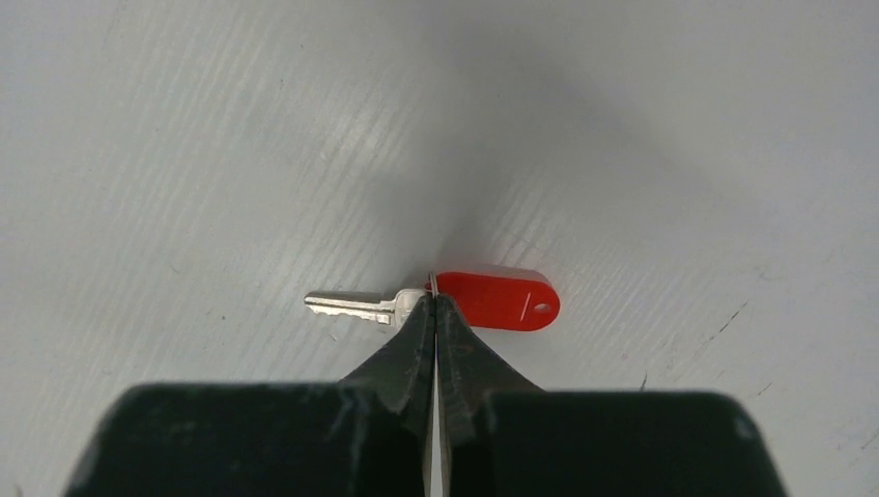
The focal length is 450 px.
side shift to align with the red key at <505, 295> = right by 0.024 meters
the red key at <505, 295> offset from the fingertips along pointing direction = 0.006 meters
